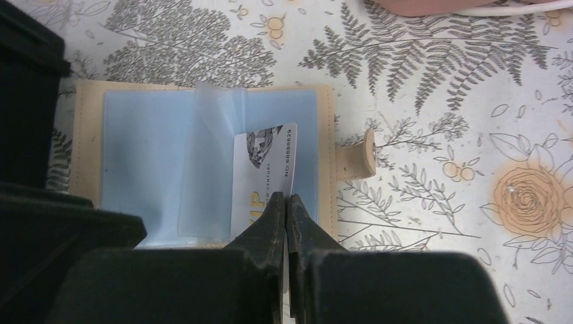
Work out how far the single card holder @ (135, 162) is from the camera's viewpoint. No need to be exact. About 7 inches
I'd like the distance from the camera to point (286, 63). No need to be exact. About 8 inches
Please report the distance between the lens and point (107, 239). No need to be exact. About 5 inches
Give me the range from the camera to point (301, 174). No need to be exact. About 7 inches
Estimate the distance from the camera to point (256, 142). No need to be exact. About 7 inches
